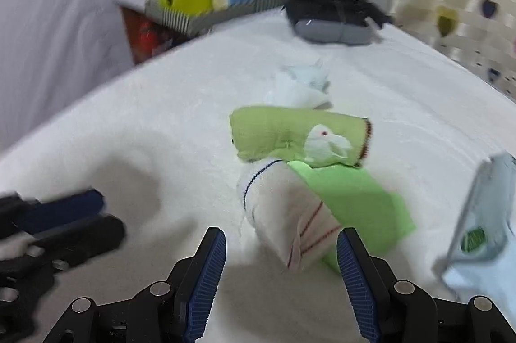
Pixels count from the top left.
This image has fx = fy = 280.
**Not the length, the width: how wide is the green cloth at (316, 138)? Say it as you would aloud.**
four centimetres

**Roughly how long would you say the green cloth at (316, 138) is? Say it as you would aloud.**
eleven centimetres

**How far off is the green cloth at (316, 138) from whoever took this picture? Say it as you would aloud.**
twenty-one centimetres

